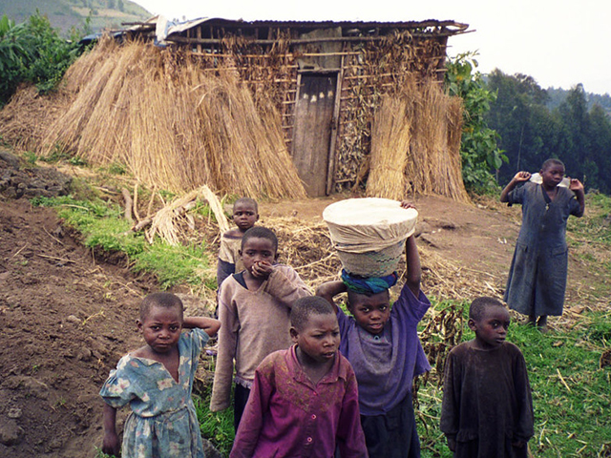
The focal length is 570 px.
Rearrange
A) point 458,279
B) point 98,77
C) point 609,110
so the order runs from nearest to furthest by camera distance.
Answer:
1. point 458,279
2. point 98,77
3. point 609,110

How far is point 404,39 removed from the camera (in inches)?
422

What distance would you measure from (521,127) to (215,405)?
23.2 metres

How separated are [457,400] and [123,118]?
7.90 meters

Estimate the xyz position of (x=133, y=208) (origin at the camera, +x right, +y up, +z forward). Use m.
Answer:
(-2.32, 0.28, 7.50)

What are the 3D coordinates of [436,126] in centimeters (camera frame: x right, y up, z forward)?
(249, 196, 1101)

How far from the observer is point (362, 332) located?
250 centimetres

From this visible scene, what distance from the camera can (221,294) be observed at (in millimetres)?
2774

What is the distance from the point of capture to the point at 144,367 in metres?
2.24

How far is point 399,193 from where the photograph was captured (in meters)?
10.6

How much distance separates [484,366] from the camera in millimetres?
2630

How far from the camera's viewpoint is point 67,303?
14.5ft

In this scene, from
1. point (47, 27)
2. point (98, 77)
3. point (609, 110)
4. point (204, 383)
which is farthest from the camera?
point (609, 110)

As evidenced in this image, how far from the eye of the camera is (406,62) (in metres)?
10.8

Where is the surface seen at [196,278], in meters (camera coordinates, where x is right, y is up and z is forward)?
(-1.06, -0.47, 5.41)

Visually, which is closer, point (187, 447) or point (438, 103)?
point (187, 447)

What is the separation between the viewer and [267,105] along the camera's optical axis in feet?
32.8

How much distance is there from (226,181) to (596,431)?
6719 millimetres

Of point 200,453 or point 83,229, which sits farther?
point 83,229

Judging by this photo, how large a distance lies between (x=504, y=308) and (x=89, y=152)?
7.95 meters

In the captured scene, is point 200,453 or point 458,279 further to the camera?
point 458,279

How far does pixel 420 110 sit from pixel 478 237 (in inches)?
134

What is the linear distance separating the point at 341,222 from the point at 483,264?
5128 millimetres
